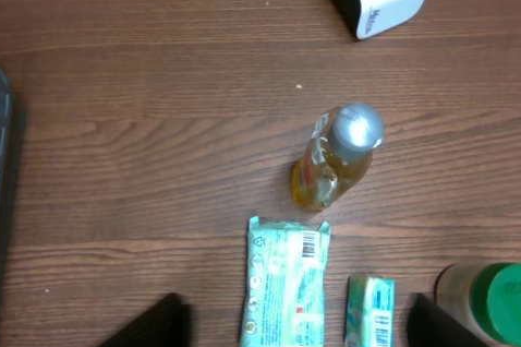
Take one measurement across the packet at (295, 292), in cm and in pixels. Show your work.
True span ≈ 6.8 cm
Edge pixels: (248, 289), (323, 294)
Span in pixels = √((323 - 248)² + (294 - 289)²) = 75 px
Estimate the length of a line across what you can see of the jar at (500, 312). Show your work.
True span ≈ 6.1 cm
Edge pixels: (500, 263), (500, 342)
Span in pixels = 342 - 263 = 79 px
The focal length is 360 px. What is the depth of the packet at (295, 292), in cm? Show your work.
Distance from the camera = focal length · true span / span in pixels = 360 · 6.8 / 75 = 32.6 cm
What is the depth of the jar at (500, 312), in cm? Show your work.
Distance from the camera = focal length · true span / span in pixels = 360 · 6.1 / 79 = 27.8 cm
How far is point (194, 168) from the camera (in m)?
0.362
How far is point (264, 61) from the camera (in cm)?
39.4
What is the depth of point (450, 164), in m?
0.388
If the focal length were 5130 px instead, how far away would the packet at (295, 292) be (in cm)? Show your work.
Distance from the camera = focal length · true span / span in pixels = 5130 · 6.8 / 75 = 465.1 cm
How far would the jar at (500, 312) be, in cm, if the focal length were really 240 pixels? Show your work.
Distance from the camera = focal length · true span / span in pixels = 240 · 6.1 / 79 = 18.5 cm
